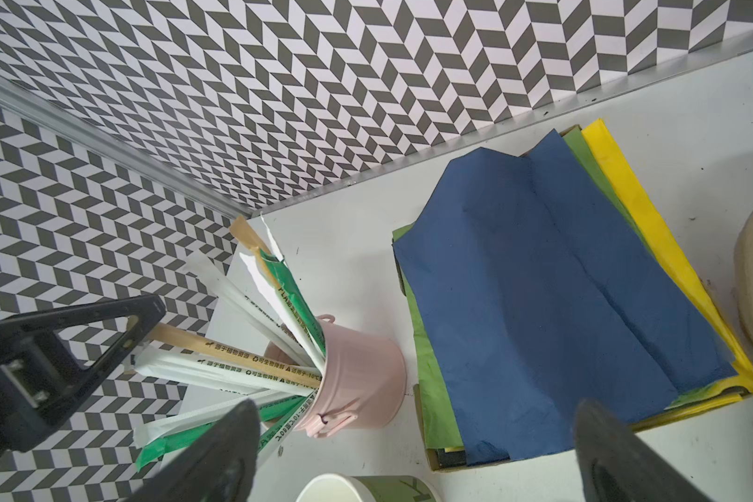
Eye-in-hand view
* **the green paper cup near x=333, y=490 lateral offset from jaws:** Left by 49 mm.
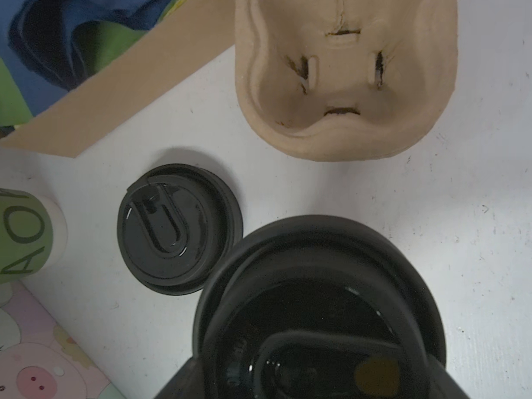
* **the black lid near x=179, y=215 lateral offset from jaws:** Left by 77 mm.
